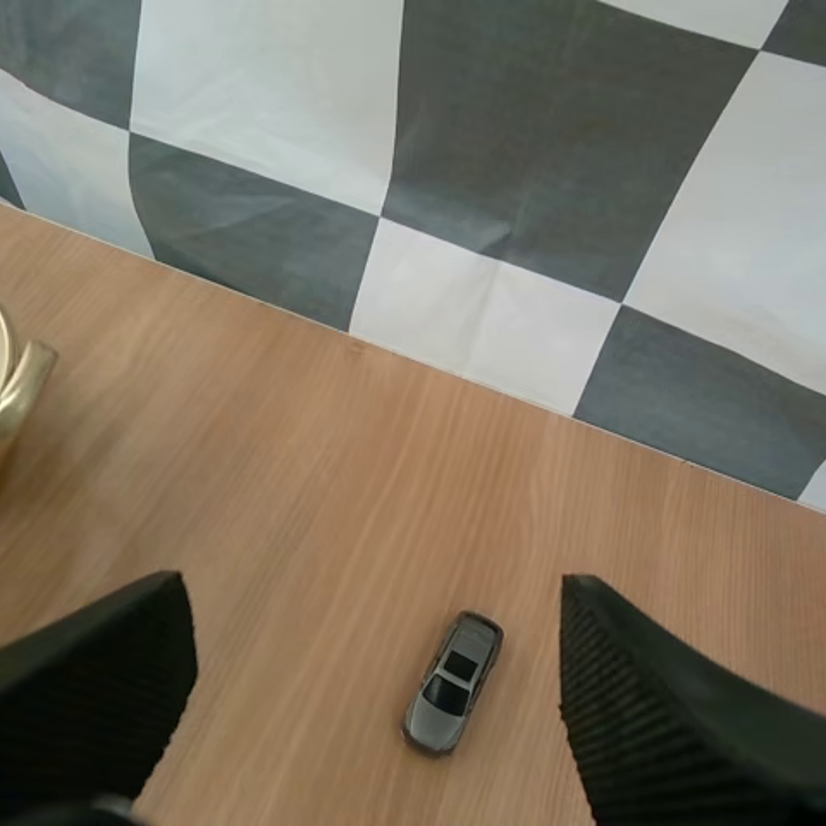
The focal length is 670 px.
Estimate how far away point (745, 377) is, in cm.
39.3
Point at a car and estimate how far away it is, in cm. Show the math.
Pixel: (437, 715)
Edge pixels: (421, 749), (484, 618)
Size in pixels = sqrt((484 - 421)^2 + (749 - 618)^2) = 145 px
Real size ≈ 6.3 cm
Depth = focal length * real size / size in pixels = 670 * 6.3 / 145 = 29.1 cm
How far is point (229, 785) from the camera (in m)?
0.272
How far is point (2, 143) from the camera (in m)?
0.482
